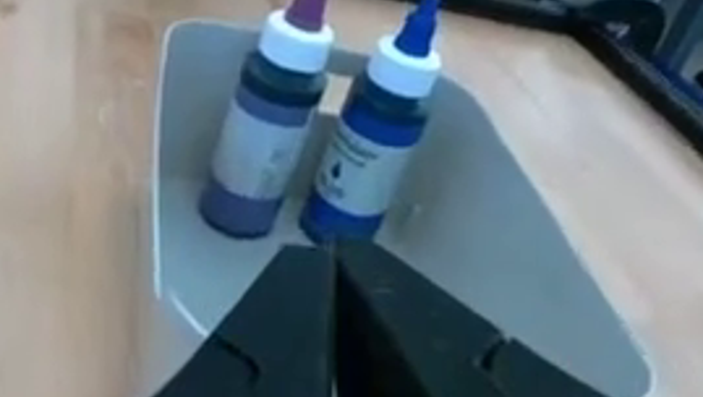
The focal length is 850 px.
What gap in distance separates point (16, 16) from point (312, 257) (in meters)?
0.43

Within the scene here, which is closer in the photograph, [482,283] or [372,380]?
[372,380]

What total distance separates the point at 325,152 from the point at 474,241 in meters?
0.07

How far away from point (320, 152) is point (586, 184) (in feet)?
0.71

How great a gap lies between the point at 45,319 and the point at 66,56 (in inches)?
7.91

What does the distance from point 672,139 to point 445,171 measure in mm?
333

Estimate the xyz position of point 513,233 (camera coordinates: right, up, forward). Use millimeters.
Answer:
(59, -12, 326)

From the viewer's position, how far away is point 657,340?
0.42 meters

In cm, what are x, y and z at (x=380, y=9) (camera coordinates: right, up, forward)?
(2.2, 15.2, 67.6)

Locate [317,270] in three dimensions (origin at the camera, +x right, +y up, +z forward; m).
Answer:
(-0.004, -0.008, 0.094)

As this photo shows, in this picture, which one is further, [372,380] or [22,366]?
[22,366]

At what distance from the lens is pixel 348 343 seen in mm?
92

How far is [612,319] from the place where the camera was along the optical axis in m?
0.27

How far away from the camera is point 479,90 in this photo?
0.60 metres

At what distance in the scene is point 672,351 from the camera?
16.45 inches

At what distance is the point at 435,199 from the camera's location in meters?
0.38

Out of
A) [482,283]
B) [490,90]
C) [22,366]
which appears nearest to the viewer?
[22,366]

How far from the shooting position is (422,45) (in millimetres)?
337

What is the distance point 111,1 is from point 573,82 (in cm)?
36.3

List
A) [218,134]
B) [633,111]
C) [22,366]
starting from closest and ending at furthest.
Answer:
[22,366] < [218,134] < [633,111]

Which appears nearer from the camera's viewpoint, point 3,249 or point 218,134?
point 3,249

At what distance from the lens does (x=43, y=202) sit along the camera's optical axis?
34.3 centimetres

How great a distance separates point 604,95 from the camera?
674 millimetres
